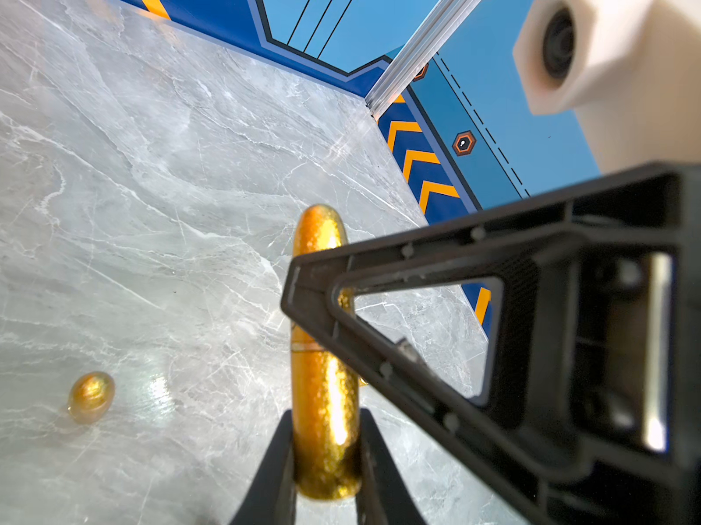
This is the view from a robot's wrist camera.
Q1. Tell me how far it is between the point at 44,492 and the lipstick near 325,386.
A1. 195 millimetres

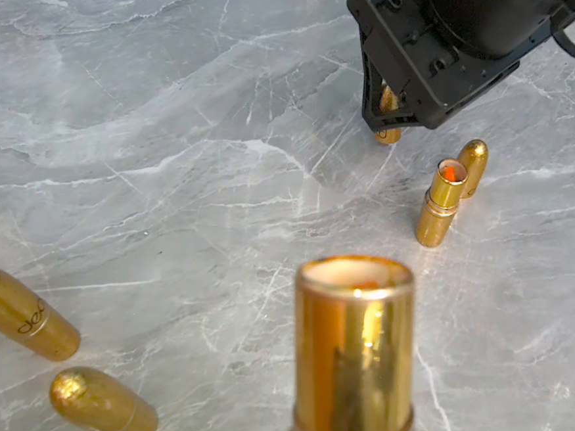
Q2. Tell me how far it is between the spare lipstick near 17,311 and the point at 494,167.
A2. 275 millimetres

